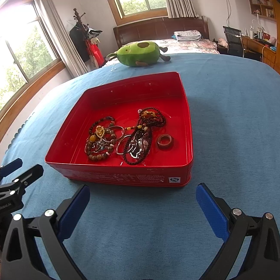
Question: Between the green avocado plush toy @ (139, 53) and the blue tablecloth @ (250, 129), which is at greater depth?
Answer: My answer is the green avocado plush toy.

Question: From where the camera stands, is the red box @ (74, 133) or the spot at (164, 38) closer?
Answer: The red box @ (74, 133) is nearer.

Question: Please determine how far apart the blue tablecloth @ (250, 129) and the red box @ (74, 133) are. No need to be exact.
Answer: The distance is about 39 cm.

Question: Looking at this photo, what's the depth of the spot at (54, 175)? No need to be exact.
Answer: 26 cm from the camera.

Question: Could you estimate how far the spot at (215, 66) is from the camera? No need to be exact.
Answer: About 38 cm from the camera.

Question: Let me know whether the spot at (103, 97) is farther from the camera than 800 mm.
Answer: no

